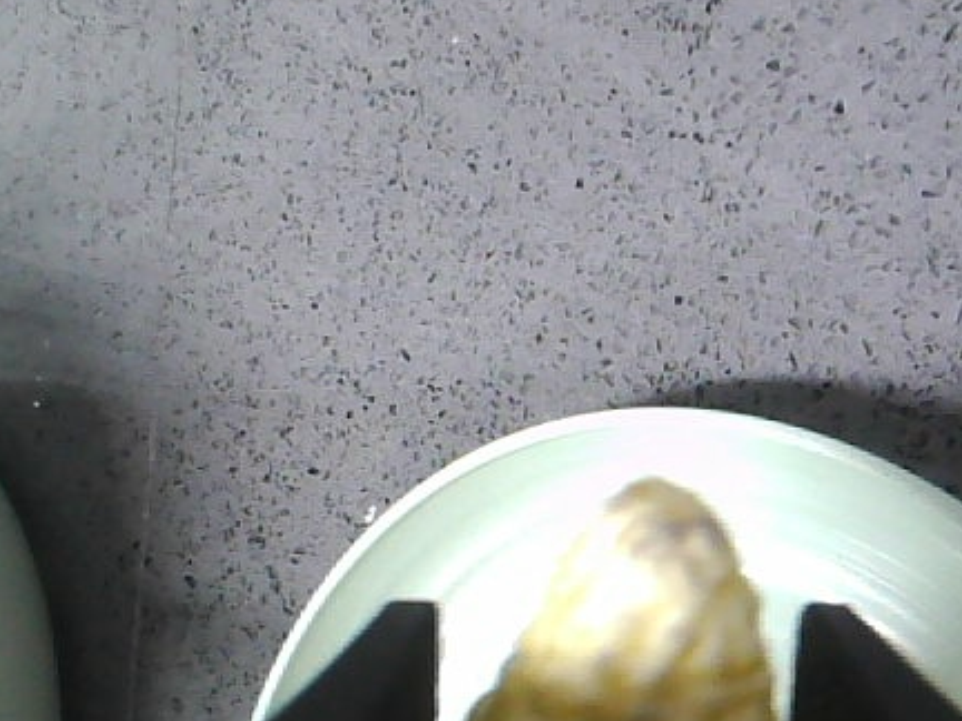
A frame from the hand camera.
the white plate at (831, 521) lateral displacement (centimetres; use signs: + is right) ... 3.6
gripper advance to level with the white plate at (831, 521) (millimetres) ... 65
